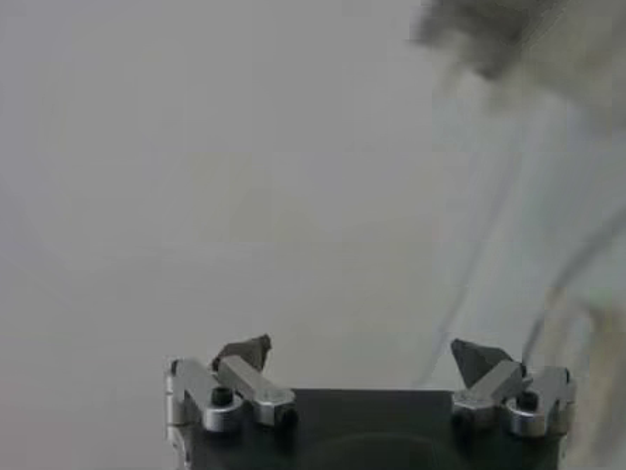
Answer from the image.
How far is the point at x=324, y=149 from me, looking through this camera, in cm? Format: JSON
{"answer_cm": 66.4}
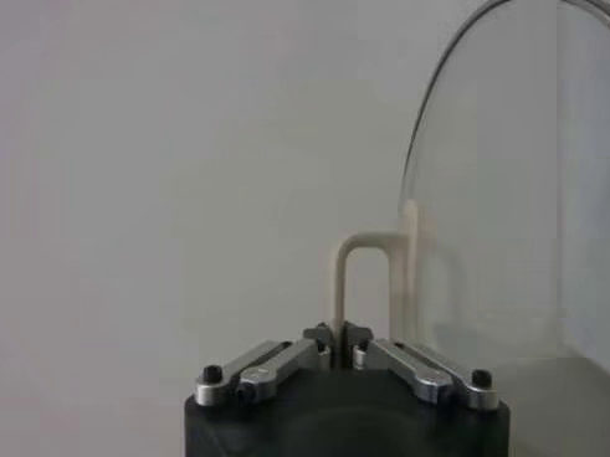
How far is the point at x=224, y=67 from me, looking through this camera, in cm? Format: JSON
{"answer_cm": 57.0}
